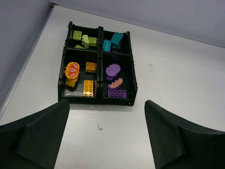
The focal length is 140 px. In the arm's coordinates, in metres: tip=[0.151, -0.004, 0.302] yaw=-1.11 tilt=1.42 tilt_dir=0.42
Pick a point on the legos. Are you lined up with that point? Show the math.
Legos: pixel (88, 87)
Spot straight below the gripper: (86, 142)
Error right in the image ≈ -0.009 m
Error up in the image ≈ 0.168 m
Image right, in the arm's axes = (cos(yaw), sin(yaw)) = (cos(-1.11), sin(-1.11)) = (0.445, -0.896)
Image up, in the arm's axes = (-sin(yaw), cos(yaw)) = (0.896, 0.445)
Move = error right × image right + error up × image up = -0.009 × (0.445, -0.896) + 0.168 × (0.896, 0.445) = (0.147, 0.083) m
Target = tip + move = (0.151, -0.004) + (0.147, 0.083) = (0.298, 0.079) m
Distance to move = √(0.147² + 0.083²) = 0.169 m
Lined up (within 0.02 m)? 0.169 ≥ 0.02, so no
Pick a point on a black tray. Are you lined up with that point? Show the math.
Black tray: pixel (99, 102)
Spot straight below the gripper: (86, 142)
Error right in the image ≈ 0.027 m
Error up in the image ≈ 0.115 m
Image right, in the arm's axes = (cos(yaw), sin(yaw)) = (cos(-1.11), sin(-1.11)) = (0.445, -0.896)
Image up, in the arm's axes = (-sin(yaw), cos(yaw)) = (0.896, 0.445)
Move = error right × image right + error up × image up = 0.027 × (0.445, -0.896) + 0.115 × (0.896, 0.445) = (0.115, 0.027) m
Target = tip + move = (0.151, -0.004) + (0.115, 0.027) = (0.266, 0.023) m
Distance to move = √(0.115² + 0.027²) = 0.118 m
Lined up (within 0.02 m)? 0.118 ≥ 0.02, so no
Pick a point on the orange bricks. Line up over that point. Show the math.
Orange bricks: pixel (90, 66)
Spot straight below the gripper: (86, 142)
Error right in the image ≈ -0.009 m (measured in the arm's xy plane; from this camera angle, the point appears right of the landing spot)
Error up in the image ≈ 0.254 m
Image right, in the arm's axes = (cos(yaw), sin(yaw)) = (cos(-1.11), sin(-1.11)) = (0.445, -0.896)
Image up, in the arm's axes = (-sin(yaw), cos(yaw)) = (0.896, 0.445)
Move = error right × image right + error up × image up = -0.009 × (0.445, -0.896) + 0.254 × (0.896, 0.445) = (0.224, 0.121) m
Target = tip + move = (0.151, -0.004) + (0.224, 0.121) = (0.375, 0.117) m
Distance to move = √(0.224² + 0.121²) = 0.255 m
Lined up already (within 0.02 m)? 0.255 ≥ 0.02, so no
